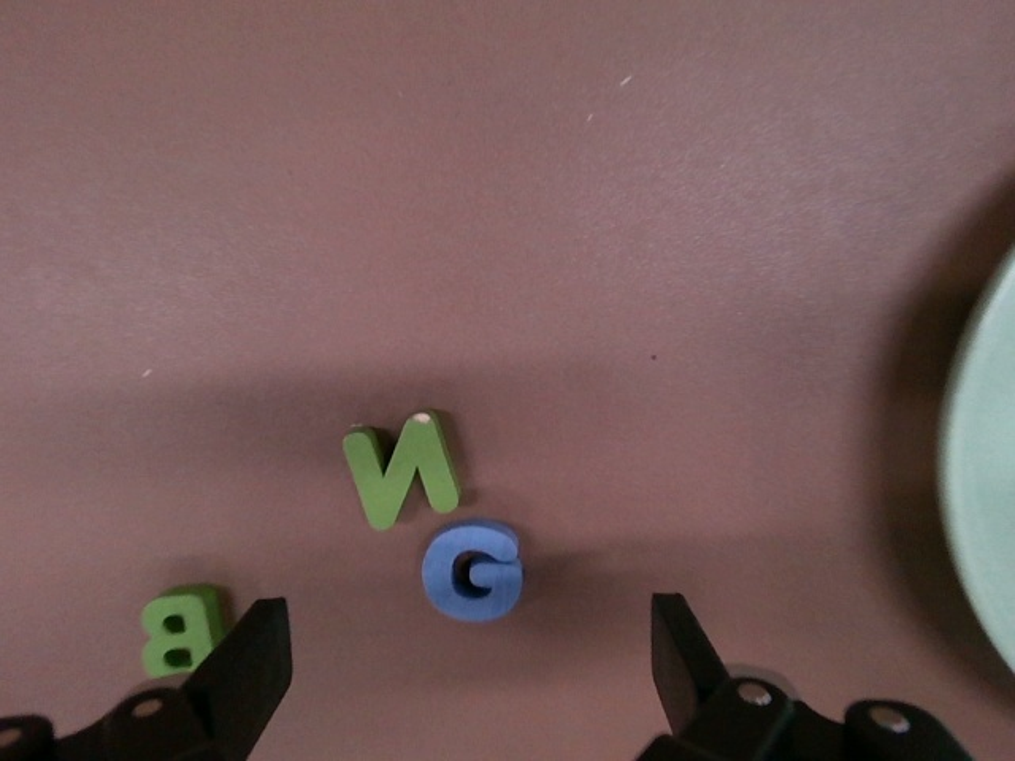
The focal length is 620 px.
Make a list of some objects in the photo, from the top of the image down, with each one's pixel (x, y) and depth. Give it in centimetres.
1. green letter N: [421, 449], 18.4 cm
2. blue letter G: [471, 571], 18.8 cm
3. green letter B: [183, 625], 20.2 cm

